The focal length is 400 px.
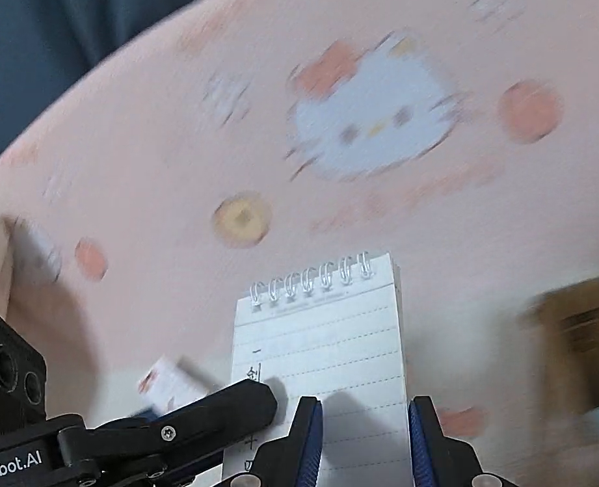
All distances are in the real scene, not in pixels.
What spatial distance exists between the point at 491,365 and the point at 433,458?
308mm

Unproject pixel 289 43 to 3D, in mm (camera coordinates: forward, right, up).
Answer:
(400, -18, 219)

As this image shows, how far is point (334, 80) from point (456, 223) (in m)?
0.204

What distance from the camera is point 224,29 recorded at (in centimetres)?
40.7

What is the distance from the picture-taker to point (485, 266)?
40.7 centimetres

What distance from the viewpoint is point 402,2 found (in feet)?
1.172

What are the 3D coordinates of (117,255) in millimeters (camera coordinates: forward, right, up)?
(531, -261, -10)

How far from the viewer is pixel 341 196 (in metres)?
0.442

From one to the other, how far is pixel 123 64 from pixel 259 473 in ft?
1.650

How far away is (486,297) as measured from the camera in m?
0.403

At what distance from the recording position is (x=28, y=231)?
0.540 m

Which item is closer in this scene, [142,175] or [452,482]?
[452,482]

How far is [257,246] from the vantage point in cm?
48.1

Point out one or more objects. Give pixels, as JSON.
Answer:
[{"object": "notepad", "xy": [319, 346]}]

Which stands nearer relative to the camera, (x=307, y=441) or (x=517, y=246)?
(x=307, y=441)

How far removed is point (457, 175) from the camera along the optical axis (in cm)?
40.1

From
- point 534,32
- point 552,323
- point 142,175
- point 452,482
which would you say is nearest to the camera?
point 452,482

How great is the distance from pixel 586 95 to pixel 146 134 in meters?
0.516
